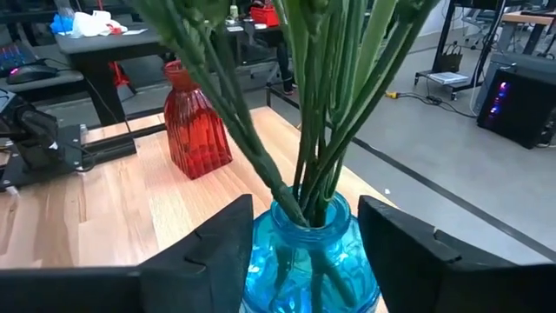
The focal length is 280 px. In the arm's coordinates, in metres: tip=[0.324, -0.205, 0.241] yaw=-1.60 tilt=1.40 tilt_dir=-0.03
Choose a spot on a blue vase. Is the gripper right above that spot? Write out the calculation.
Blue vase: at (313, 253)
Where the gripper would land: below the image
Offset right in the image ≈ -0.001 m
Offset up in the image ≈ -0.016 m, ignoring height (the point only appears above the landing spot because of the viewpoint)
Image right, in the arm's axes = (cos(yaw), sin(yaw)) = (cos(-1.60), sin(-1.60)) = (-0.029, -1.000)
Image up, in the arm's axes = (-sin(yaw), cos(yaw)) = (1.000, -0.029)
Move = offset right · image right + offset up · image up = -0.001 · (-0.029, -1.000) + (-0.016) · (1.000, -0.029) = (-0.016, 0.001) m
Target = tip + move = (0.324, -0.205) + (-0.016, 0.001) = (0.308, -0.204) m
Length of the move = √((-0.016)² + 0.001²) = 0.016 m
Lined up (within 0.02 m)? 0.016 < 0.02, so yes
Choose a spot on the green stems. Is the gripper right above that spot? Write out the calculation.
Green stems: at (321, 114)
Where the gripper would land: below the image
Offset right in the image ≈ 0.002 m
Offset up in the image ≈ -0.009 m, ignoring height (the point only appears above the landing spot because of the viewpoint)
Image right, in the arm's axes = (cos(yaw), sin(yaw)) = (cos(-1.60), sin(-1.60)) = (-0.029, -1.000)
Image up, in the arm's axes = (-sin(yaw), cos(yaw)) = (1.000, -0.029)
Move = offset right · image right + offset up · image up = 0.002 · (-0.029, -1.000) + (-0.009) · (1.000, -0.029) = (-0.009, -0.002) m
Target = tip + move = (0.324, -0.205) + (-0.009, -0.002) = (0.315, -0.207) m
Length of the move = √((-0.009)² + (-0.002)²) = 0.009 m
Lined up (within 0.02 m)? 0.009 < 0.02, so yes
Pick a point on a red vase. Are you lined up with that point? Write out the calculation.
Red vase: at (195, 130)
Where the gripper would land: below the image
Offset right in the image ≈ -0.101 m
Offset up in the image ≈ 0.172 m
Image right, in the arm's axes = (cos(yaw), sin(yaw)) = (cos(-1.60), sin(-1.60)) = (-0.029, -1.000)
Image up, in the arm's axes = (-sin(yaw), cos(yaw)) = (1.000, -0.029)
Move = offset right · image right + offset up · image up = -0.101 · (-0.029, -1.000) + 0.172 · (1.000, -0.029) = (0.175, 0.096) m
Target = tip + move = (0.324, -0.205) + (0.175, 0.096) = (0.499, -0.109) m
Length of the move = √(0.175² + 0.096²) = 0.200 m
Lined up (within 0.02 m)? 0.200 ≥ 0.02, so no
